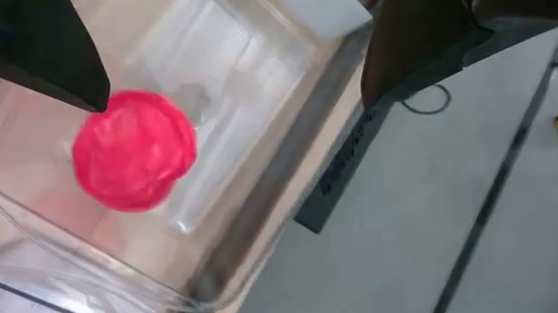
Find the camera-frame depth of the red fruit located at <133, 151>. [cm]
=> 20.4 cm
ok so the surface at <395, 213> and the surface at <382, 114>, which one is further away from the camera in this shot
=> the surface at <395, 213>
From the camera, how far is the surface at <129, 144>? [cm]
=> 20.3 cm
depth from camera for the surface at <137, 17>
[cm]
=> 26.6 cm
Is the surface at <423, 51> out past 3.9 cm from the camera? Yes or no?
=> yes
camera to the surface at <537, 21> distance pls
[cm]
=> 5.7 cm
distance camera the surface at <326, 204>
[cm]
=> 65.1 cm
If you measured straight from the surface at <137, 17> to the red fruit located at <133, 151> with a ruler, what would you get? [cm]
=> 12.5 cm
